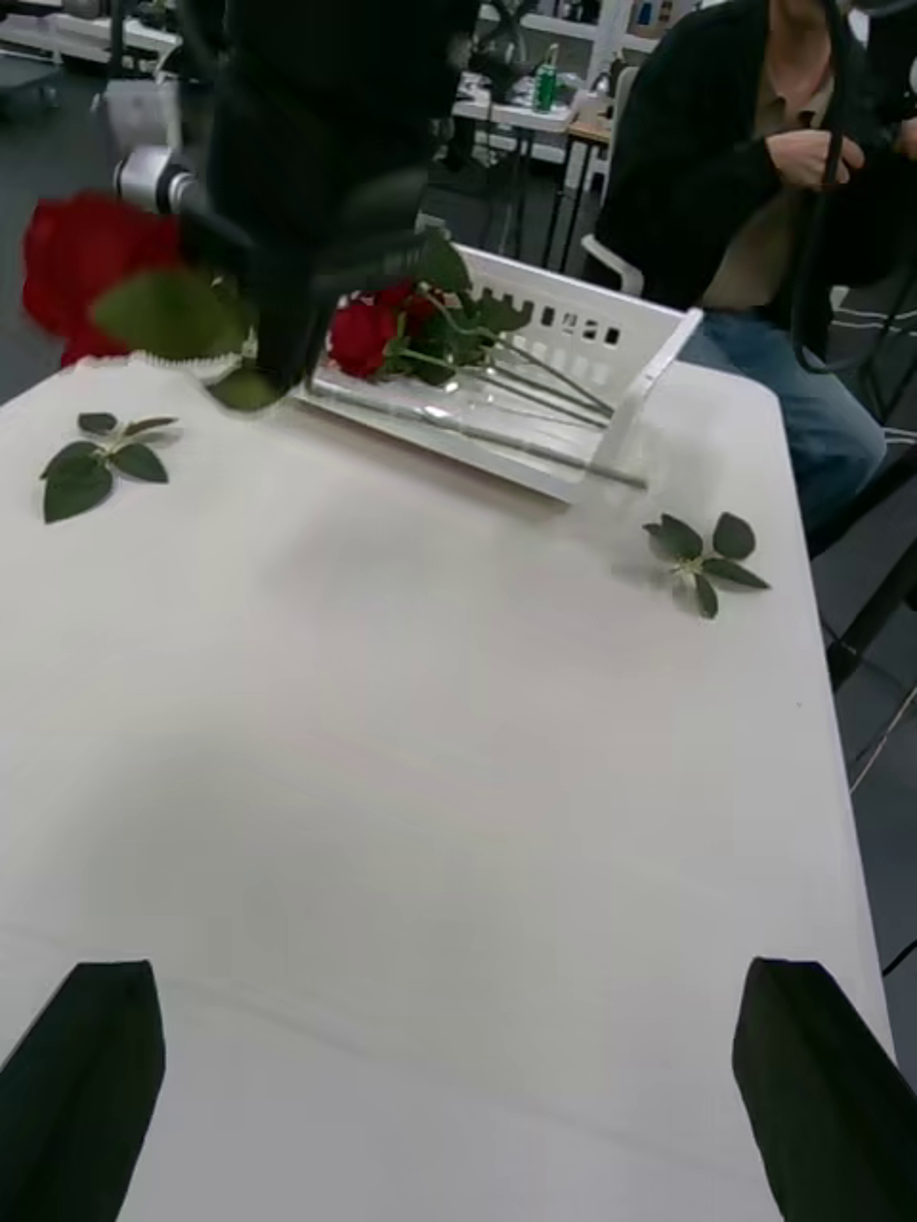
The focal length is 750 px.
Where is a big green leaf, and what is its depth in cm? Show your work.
Pixel: (172, 312)
Edge pixels: (170, 270), (170, 359)
Size in the image = 359 - 270 = 89 px
Physical size ≈ 3.6 cm
Distance from the camera = focal length · physical size / size in the image = 750 · 3.6 / 89 = 30.3 cm
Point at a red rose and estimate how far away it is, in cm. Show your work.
Pixel: (362, 337)
Edge pixels: (346, 373), (375, 302)
Size in the image = √((375 - 346)² + (373 - 302)²) = 77 px
Physical size ≈ 7.5 cm
Distance from the camera = focal length · physical size / size in the image = 750 · 7.5 / 77 = 73.1 cm
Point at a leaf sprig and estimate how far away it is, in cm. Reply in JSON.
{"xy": [77, 478], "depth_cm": 58.8}
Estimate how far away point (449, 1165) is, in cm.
29.6
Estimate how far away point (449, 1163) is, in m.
0.297
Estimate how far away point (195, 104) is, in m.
0.309
